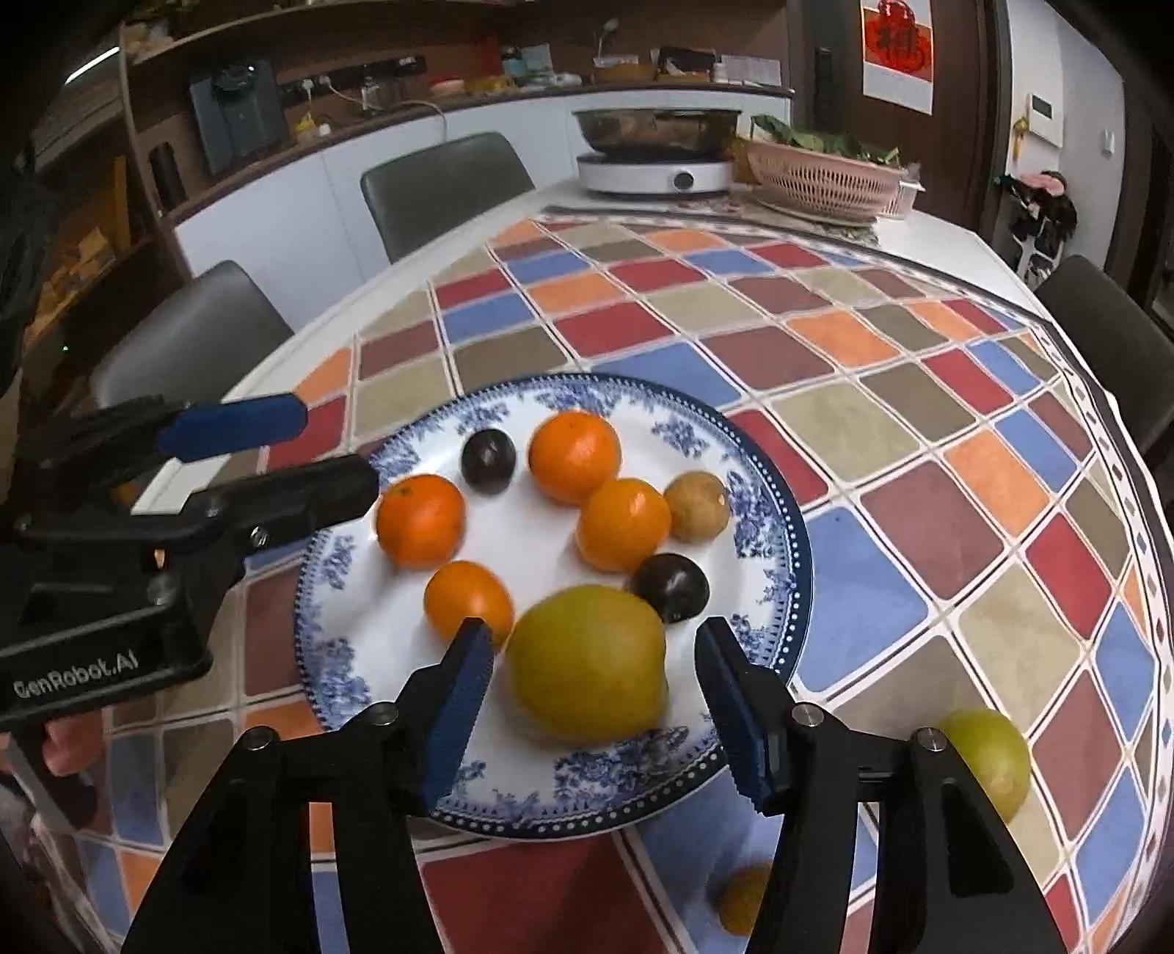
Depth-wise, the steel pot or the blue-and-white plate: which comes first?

blue-and-white plate

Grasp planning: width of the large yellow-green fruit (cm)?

4.4

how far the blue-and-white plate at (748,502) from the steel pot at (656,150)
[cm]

58.5

